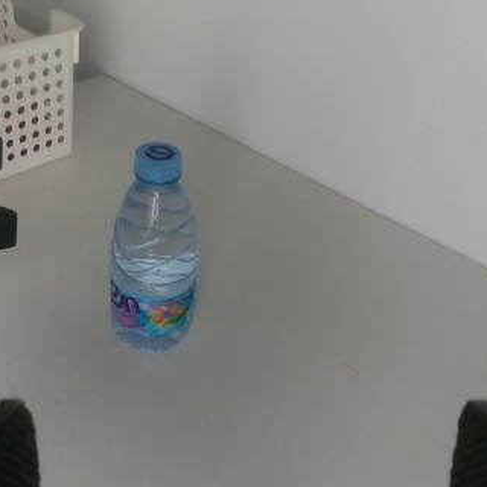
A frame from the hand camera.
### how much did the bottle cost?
Can't tell from the photo.

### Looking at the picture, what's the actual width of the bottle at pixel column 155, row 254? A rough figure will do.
59 millimeters

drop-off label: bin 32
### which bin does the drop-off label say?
The label says bin 32.

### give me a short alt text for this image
A clear plastic bottle with a blue cap stands on a light surface, with a white perforated basket in the corner.

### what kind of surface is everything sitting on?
It's a plain, light-colored flat surface next to a pale wall.

